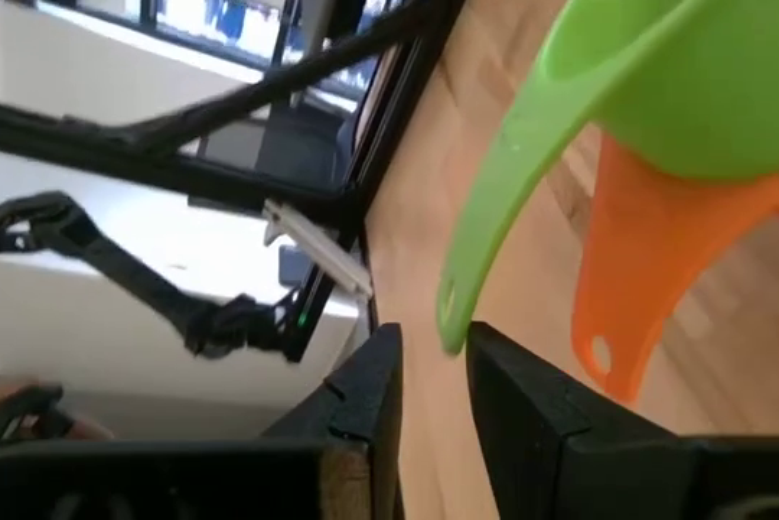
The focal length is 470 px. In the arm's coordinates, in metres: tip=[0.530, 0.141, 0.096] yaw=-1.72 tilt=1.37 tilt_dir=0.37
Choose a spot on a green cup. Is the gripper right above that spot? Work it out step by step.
Green cup: pixel (707, 78)
Going straight down, the gripper lands at: (619, 378)
Offset right in the picture ~ 0.066 m
Offset up in the picture ~ 0.023 m
Picture right, in the arm's axes = (cos(yaw), sin(yaw)) = (cos(-1.72), sin(-1.72)) = (-0.149, -0.989)
Picture up, in the arm's axes = (-sin(yaw), cos(yaw)) = (0.989, -0.149)
Move = offset right * picture right + offset up * picture up = 0.066 * (-0.149, -0.989) + 0.023 * (0.989, -0.149) = (0.013, -0.069) m
Goal = tip + move = (0.530, 0.141) + (0.013, -0.069) = (0.543, 0.072) m
Distance to move = sqrt(0.013**2 + (-0.069)**2) = 0.070 m
Lined up (within 0.02 m)? 0.070 >= 0.02, so no
